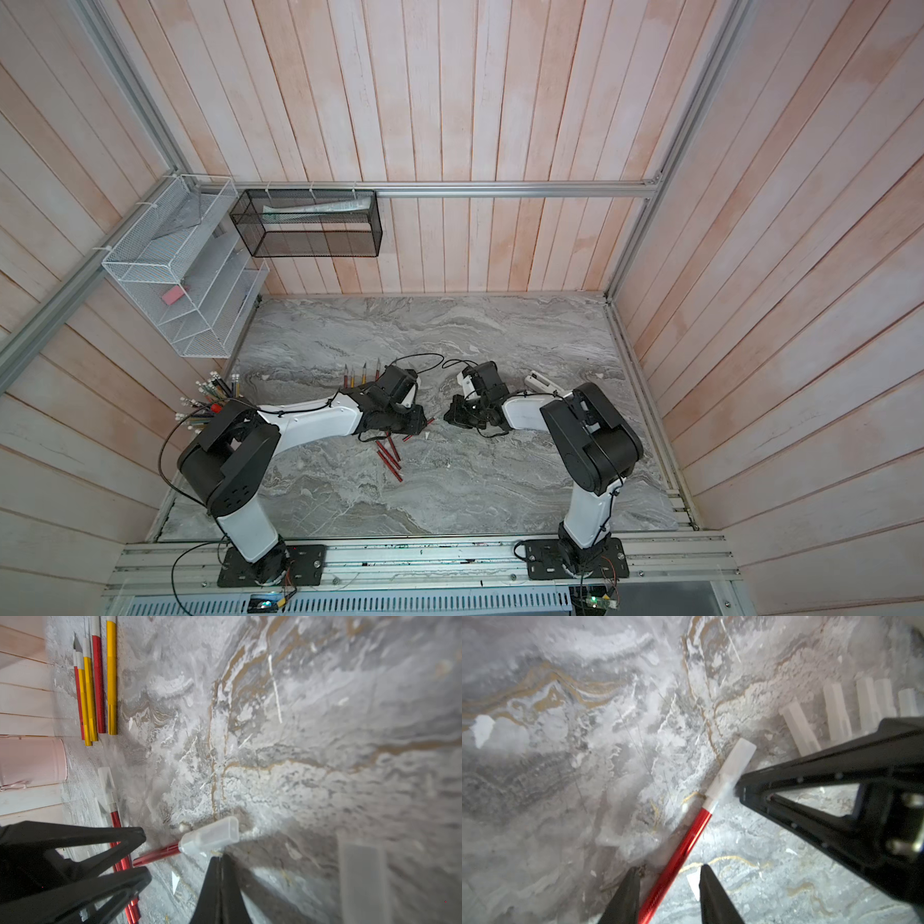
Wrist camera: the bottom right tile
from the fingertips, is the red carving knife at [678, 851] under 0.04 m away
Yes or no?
Yes

